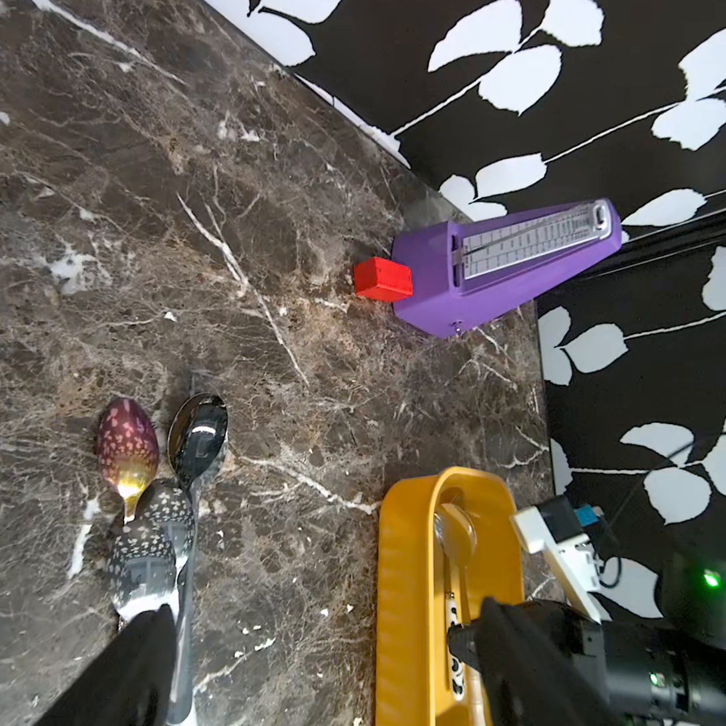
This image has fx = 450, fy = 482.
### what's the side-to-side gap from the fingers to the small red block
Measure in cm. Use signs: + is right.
+6

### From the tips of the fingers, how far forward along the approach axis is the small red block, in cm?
36

